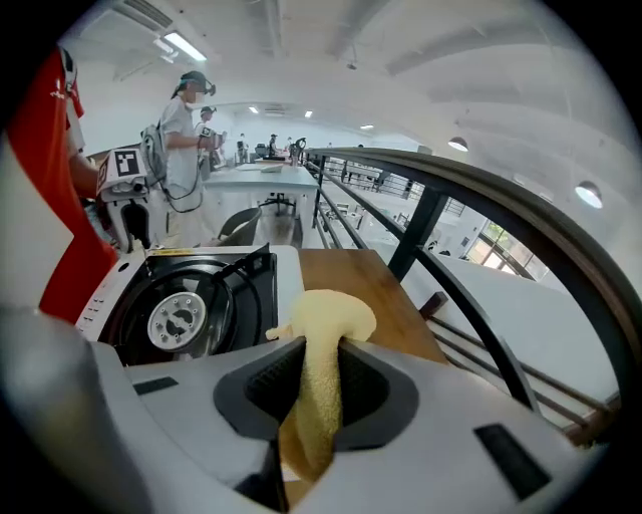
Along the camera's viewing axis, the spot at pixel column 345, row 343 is 9.5 centimeters out.
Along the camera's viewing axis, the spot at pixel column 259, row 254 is 20.0 centimeters out.
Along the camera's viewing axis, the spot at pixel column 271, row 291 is 16.4 centimeters out.
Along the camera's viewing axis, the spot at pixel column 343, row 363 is 9.0 centimeters out.
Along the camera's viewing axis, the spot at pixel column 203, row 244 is 82.0 centimeters out.
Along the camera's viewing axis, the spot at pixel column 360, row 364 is 7.3 centimeters out.
